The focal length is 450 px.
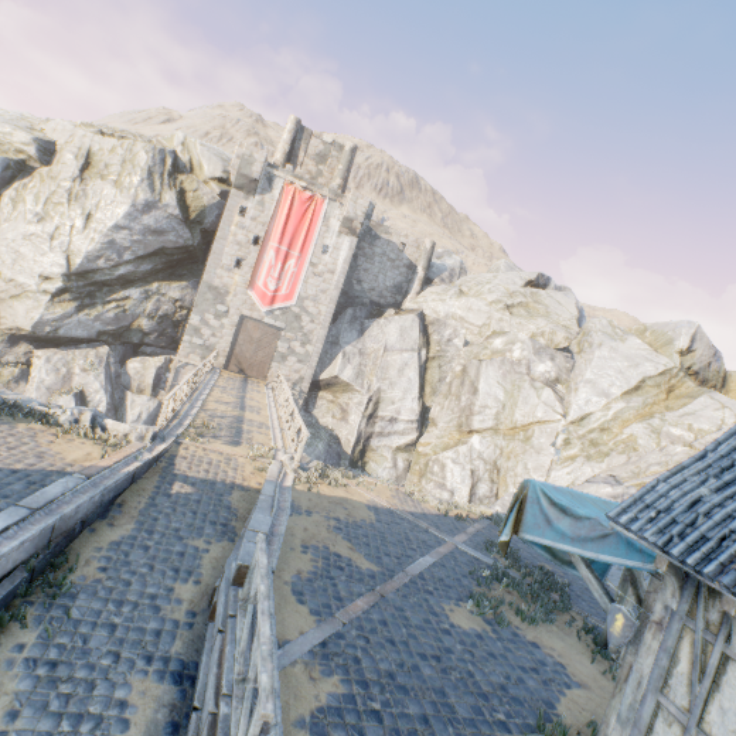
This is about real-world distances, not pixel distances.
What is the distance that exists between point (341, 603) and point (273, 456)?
7508mm

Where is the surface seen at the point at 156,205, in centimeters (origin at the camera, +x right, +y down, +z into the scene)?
(-1370, -1056, 2980)

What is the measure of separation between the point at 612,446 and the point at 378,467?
47.2 ft

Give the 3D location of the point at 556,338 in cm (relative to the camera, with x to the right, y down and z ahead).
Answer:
(1361, -209, 3200)

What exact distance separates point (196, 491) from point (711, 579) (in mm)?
10936

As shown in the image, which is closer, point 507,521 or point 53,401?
point 507,521

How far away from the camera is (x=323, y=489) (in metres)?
14.1

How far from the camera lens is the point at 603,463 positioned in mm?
23847

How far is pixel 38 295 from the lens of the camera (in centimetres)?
2784

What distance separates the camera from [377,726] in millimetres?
5795

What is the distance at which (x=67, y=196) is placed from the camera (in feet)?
95.4

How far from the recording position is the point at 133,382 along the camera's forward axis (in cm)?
3041

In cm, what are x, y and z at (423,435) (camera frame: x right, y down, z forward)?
(394, 465, 3138)

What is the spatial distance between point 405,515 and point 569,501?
6.77m

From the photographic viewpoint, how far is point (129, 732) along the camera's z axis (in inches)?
249

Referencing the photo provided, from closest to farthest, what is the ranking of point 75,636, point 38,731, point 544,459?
point 38,731
point 75,636
point 544,459

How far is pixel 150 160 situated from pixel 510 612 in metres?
32.7

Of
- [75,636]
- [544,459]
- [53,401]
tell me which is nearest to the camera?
[75,636]

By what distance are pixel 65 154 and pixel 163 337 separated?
13365mm

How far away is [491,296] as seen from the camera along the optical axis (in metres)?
34.5

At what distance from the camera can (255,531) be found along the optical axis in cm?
880

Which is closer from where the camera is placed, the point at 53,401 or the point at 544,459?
the point at 544,459

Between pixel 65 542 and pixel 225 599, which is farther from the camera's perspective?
pixel 65 542
